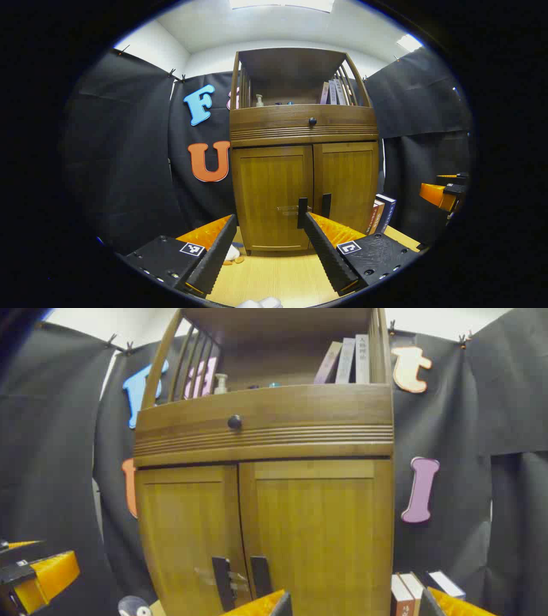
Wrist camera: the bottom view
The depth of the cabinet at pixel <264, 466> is 18.1 inches.
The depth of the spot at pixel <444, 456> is 36.2 inches.
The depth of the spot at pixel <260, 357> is 36.4 inches.
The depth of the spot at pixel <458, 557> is 32.9 inches.
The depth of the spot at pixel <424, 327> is 41.7 inches.
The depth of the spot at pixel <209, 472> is 19.3 inches.
